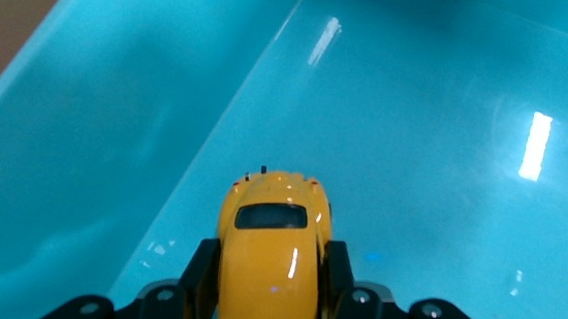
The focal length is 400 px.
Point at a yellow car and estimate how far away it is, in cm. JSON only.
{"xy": [275, 219], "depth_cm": 14.5}
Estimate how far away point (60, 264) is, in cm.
14.8
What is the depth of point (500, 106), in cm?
17.5
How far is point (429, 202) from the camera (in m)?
0.170
